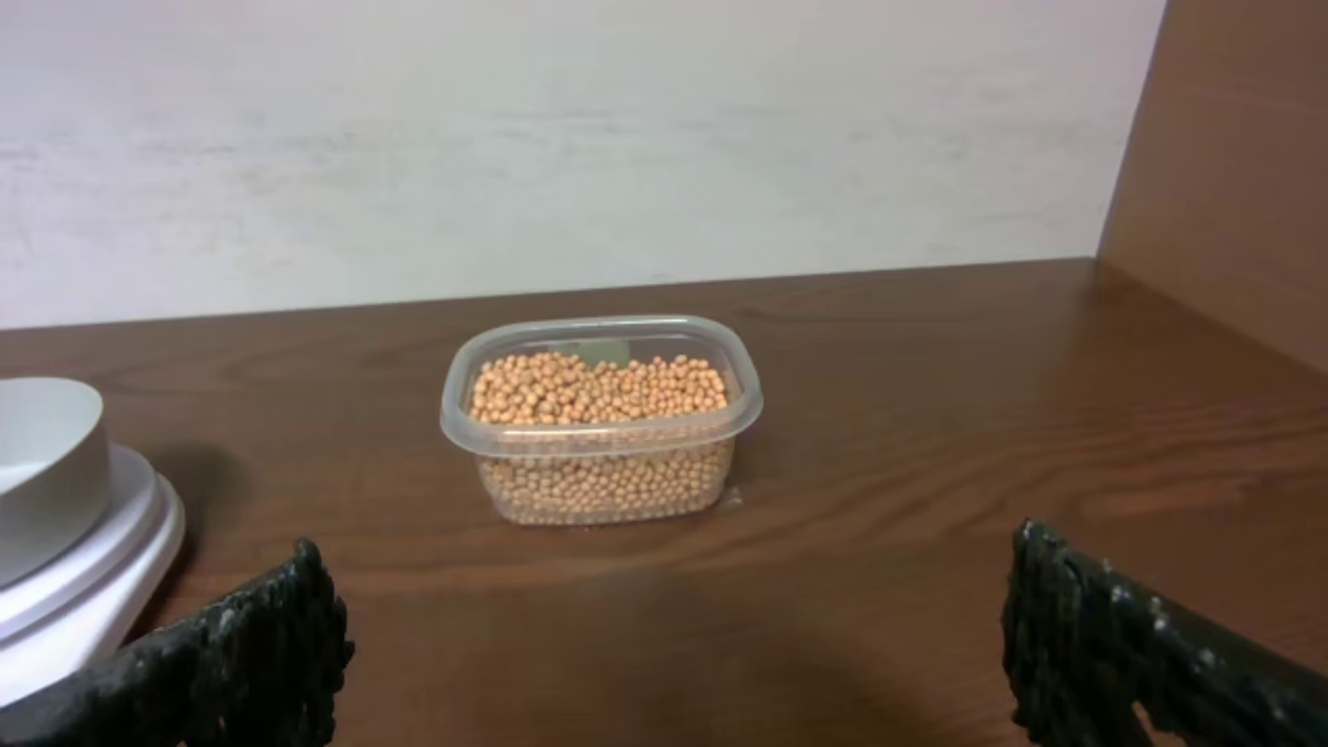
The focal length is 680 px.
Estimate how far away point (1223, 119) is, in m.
0.567
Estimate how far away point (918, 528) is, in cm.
35.5
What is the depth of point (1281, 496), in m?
0.374
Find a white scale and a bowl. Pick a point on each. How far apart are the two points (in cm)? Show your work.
White scale: pixel (71, 609), depth ≈ 27.8 cm
Bowl: pixel (48, 505), depth ≈ 26.7 cm
Offset across the image ≈ 4.5 cm
Depth offset = 27.8 − 26.7 = 1.1 cm
Distance = √(offset across the image² + depth offset²) = √(4.5² + 1.1²) = 4.6 cm
